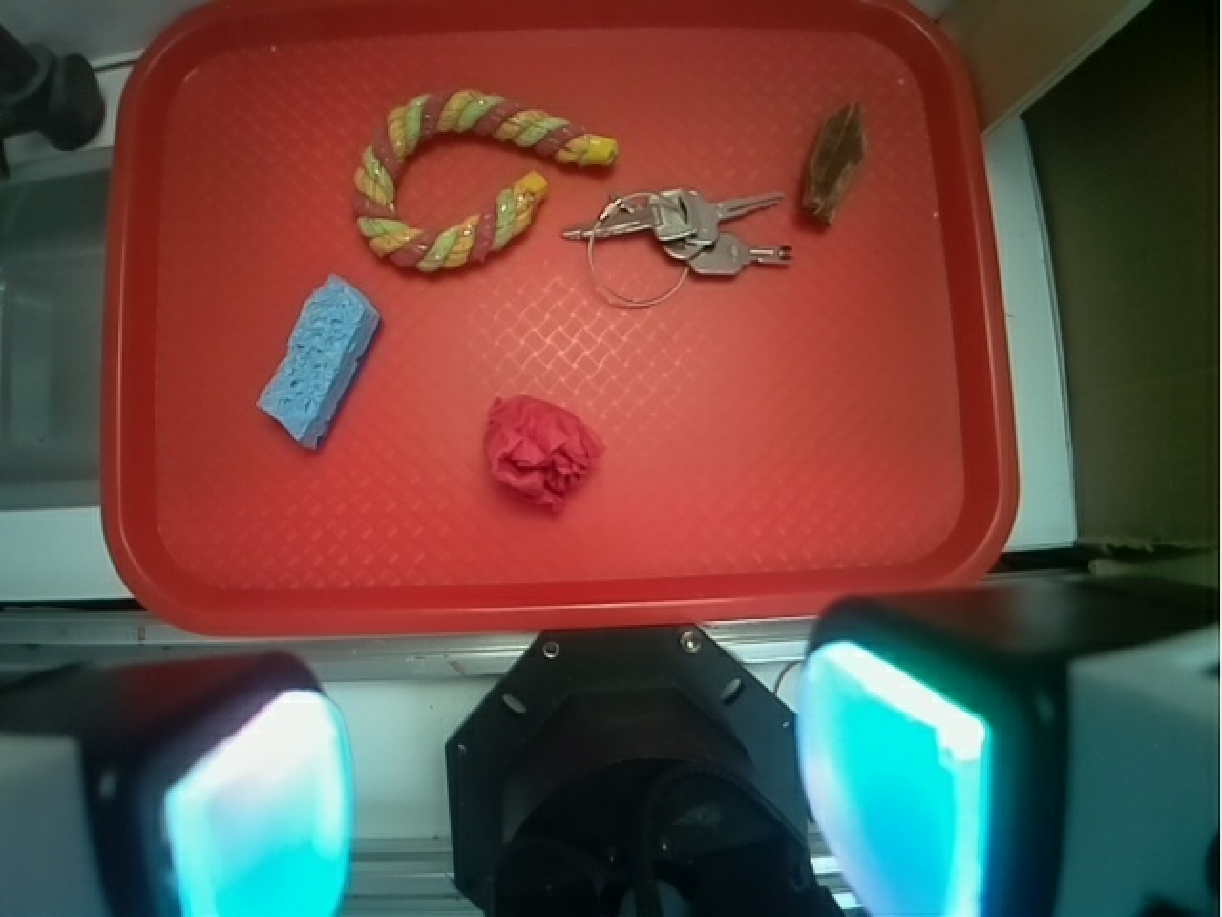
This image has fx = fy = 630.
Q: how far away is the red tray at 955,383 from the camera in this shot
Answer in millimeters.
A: about 299 millimeters
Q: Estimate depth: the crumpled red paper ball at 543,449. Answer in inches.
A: about 9.8 inches
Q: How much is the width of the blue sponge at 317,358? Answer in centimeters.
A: about 3.0 centimeters
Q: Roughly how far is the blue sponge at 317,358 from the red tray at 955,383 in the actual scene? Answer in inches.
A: about 11.7 inches
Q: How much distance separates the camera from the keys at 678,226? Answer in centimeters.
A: about 28.9 centimeters
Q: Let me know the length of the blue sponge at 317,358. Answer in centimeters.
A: about 6.8 centimeters
